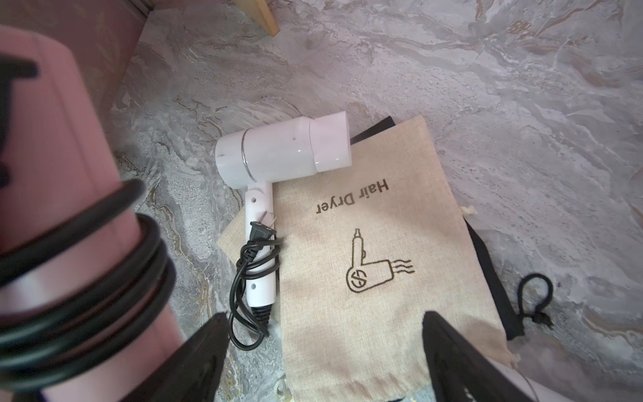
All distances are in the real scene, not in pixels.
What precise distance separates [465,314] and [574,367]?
0.097 meters

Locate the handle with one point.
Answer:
[80, 264]

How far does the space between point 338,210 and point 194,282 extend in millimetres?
223

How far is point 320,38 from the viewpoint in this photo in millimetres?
349

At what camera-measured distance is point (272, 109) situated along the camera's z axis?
13.51 inches

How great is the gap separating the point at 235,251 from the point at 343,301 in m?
0.152

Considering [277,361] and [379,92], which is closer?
[277,361]

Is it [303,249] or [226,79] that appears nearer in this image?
[303,249]

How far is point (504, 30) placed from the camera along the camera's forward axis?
0.902 ft

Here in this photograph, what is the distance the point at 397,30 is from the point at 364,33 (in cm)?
4.5

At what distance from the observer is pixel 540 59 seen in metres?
0.256

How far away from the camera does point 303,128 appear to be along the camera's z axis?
0.801 feet

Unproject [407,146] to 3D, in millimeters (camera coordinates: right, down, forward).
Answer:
(95, -52, 249)

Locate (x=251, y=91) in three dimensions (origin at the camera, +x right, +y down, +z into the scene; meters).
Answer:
(-0.114, -0.159, 0.363)

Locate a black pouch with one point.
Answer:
(486, 264)

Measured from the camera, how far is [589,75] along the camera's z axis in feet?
0.786

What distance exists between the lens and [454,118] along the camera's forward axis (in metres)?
0.267

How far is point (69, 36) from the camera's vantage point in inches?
16.94

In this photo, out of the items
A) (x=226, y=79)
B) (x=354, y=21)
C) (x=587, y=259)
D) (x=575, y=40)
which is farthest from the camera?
(x=226, y=79)

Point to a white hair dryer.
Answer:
(281,153)
